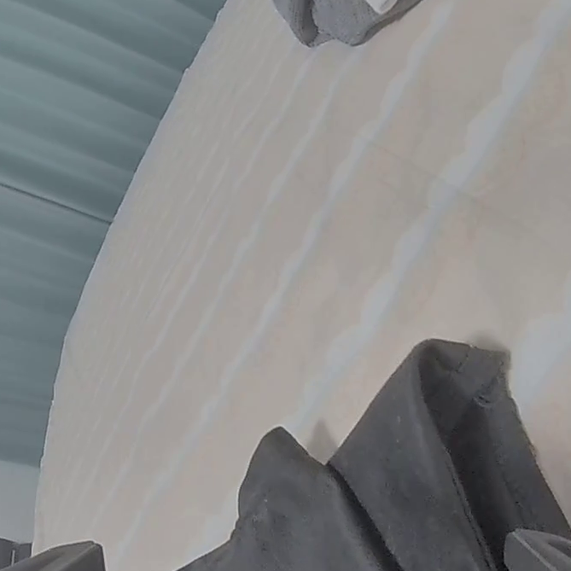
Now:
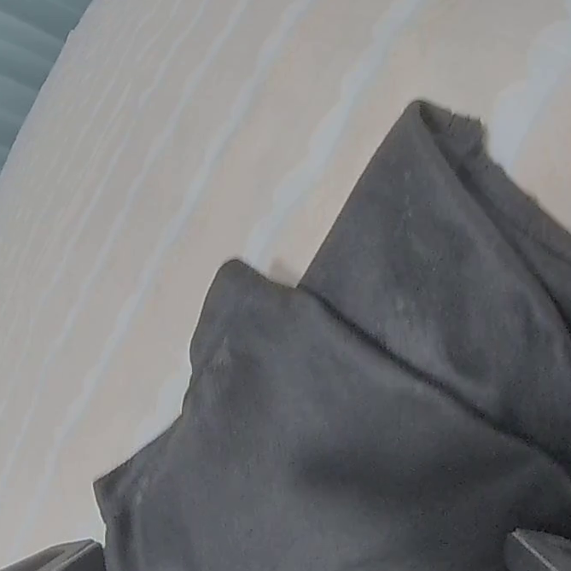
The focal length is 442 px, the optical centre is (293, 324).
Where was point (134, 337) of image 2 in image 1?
[210, 438]
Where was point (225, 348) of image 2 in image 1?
[265, 507]
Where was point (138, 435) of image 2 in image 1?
[205, 527]
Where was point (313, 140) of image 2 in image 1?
[363, 308]
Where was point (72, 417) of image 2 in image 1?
[158, 484]
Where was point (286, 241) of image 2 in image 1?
[331, 407]
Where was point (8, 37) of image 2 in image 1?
[128, 70]
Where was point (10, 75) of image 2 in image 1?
[128, 103]
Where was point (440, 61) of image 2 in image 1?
[484, 256]
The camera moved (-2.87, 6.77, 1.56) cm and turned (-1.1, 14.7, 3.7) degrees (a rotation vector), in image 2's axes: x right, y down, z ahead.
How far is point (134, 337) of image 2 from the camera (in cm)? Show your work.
Match in image 1: (210, 438)
Lens distortion: small
With the camera's turn undone = (210, 438) rotated by (1.1, -14.7, -3.7) degrees = (93, 448)
Disparity in y = 448 - 337 = 111 px
Pixels from centre = 448 - 324 = 124 px
Depth = (focal length · move down - pixels from centre · move ahead) / disparity = (442 · 6.77 - 124 · 1.56) / 111 = (2992.34 - 193.44) / 111 = 2798.9 / 111 = 25.2 cm
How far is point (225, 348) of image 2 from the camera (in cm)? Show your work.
Match in image 1: (265, 507)
Lens distortion: too large to triangulate
Depth ≈ 16.7 cm
